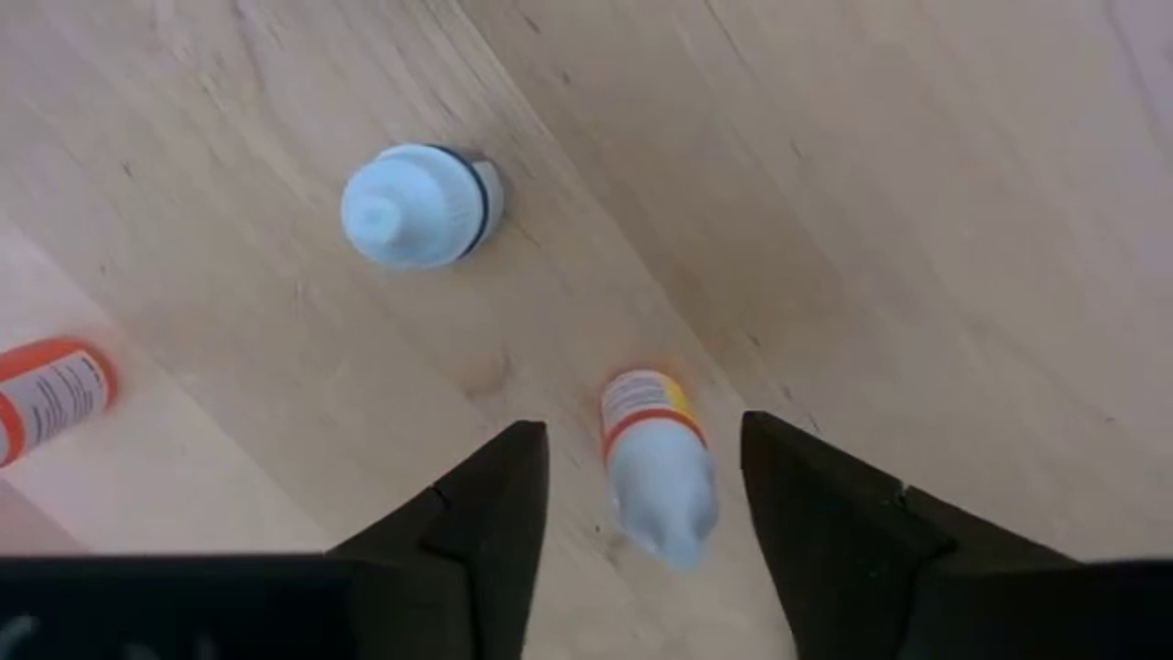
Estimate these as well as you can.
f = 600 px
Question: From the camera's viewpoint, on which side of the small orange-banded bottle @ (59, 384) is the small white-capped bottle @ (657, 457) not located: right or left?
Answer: left

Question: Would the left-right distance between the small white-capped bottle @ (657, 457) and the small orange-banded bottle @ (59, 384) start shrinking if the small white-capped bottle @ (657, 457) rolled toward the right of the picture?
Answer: no

